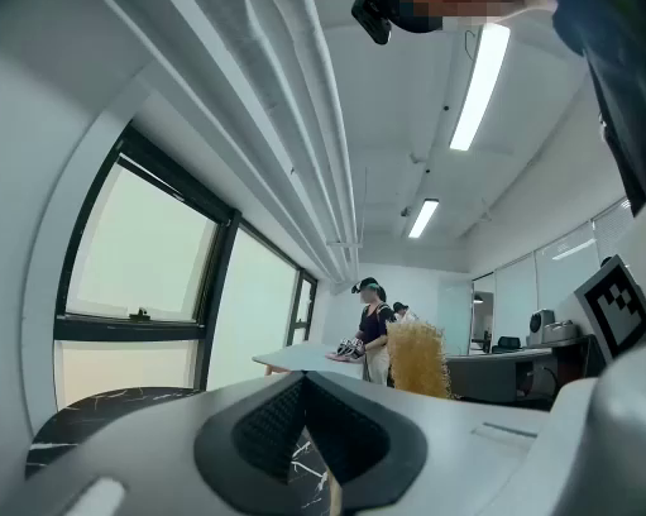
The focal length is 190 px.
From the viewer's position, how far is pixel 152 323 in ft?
2.40

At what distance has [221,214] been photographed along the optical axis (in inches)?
47.47

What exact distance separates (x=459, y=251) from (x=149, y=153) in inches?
223.60

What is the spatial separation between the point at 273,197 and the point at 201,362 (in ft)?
4.18

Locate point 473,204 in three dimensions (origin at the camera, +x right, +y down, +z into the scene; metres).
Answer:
(2.830, -1.059, 3.130)

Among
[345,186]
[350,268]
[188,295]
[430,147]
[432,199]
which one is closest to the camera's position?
[188,295]

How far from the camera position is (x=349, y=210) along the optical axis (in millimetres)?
1611

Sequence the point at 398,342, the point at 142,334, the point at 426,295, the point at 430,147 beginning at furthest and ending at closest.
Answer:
the point at 426,295 > the point at 430,147 > the point at 142,334 > the point at 398,342

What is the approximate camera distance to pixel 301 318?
312.6cm

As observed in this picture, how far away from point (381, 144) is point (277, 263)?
6.754ft

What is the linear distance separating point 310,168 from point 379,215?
320.9 cm

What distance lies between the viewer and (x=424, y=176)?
285.8cm

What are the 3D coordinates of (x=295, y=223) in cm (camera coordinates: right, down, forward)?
(-26.6, -34.1, 183.3)

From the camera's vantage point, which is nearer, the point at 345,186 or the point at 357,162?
the point at 345,186

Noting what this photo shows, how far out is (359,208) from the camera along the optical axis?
12.881 ft

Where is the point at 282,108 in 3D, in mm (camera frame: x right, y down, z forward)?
(-166, -684, 746)

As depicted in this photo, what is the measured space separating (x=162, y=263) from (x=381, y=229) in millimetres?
4521

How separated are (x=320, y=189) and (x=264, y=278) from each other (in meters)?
1.12

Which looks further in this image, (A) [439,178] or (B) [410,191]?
(B) [410,191]

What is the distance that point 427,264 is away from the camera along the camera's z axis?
14.466 feet

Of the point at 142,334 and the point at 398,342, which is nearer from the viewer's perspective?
the point at 398,342

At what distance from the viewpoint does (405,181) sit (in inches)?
115.58

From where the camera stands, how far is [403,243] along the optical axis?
4684mm
